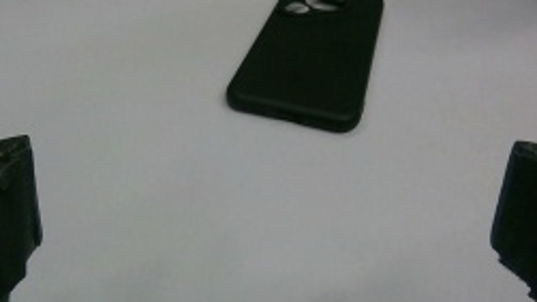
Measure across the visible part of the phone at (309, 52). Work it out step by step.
Physical span ≈ 7.3 cm
Endpoints: (256, 41), (368, 66)
Span in pixels = √((368 − 256)² + (66 − 41)²) = 115 px
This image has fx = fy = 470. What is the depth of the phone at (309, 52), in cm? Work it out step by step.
Depth = focal length × physical span ÷ span in pixels = 470 × 7.3 ÷ 115 = 29.8 cm
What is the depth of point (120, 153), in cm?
24.4
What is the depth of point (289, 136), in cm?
25.4
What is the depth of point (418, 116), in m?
0.266
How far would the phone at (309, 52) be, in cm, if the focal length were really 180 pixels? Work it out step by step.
Depth = focal length × physical span ÷ span in pixels = 180 × 7.3 ÷ 115 = 11.4 cm
